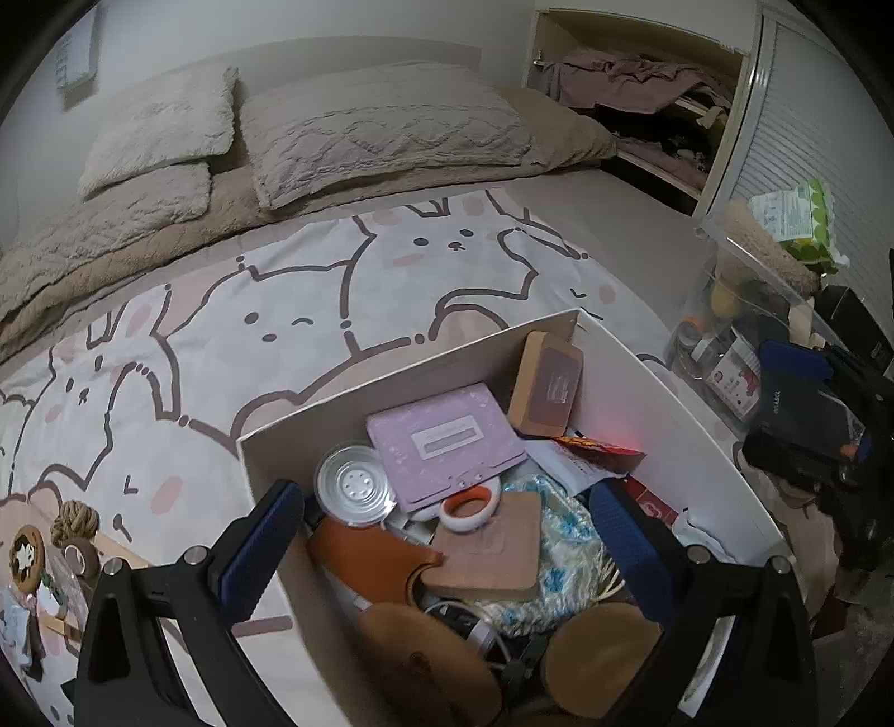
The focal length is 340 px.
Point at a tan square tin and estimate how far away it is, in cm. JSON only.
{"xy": [545, 386], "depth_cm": 24.4}
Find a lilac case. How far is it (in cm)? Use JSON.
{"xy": [447, 439], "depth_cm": 22.1}
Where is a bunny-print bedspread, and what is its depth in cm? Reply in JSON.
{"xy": [313, 314], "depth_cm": 38.8}
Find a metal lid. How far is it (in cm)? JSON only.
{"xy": [353, 484], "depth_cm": 21.2}
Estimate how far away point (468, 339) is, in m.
0.38
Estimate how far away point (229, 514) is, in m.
0.23
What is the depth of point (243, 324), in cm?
36.2
